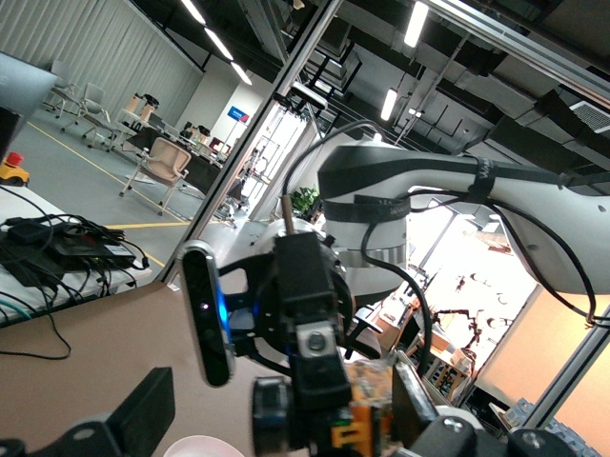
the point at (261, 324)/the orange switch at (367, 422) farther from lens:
point at (261, 324)
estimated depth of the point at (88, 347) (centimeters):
74.8
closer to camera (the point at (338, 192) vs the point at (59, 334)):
point at (338, 192)
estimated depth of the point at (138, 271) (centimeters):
112.8
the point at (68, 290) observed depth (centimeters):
86.0
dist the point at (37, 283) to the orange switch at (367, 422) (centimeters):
87.6
